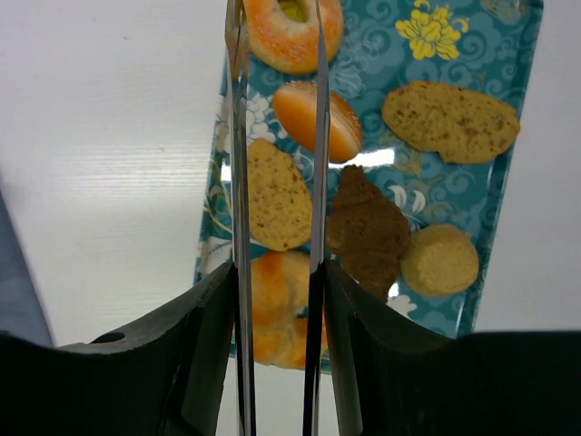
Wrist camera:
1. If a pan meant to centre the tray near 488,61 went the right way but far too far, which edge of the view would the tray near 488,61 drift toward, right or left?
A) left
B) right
A)
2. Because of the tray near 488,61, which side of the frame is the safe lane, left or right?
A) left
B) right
A)
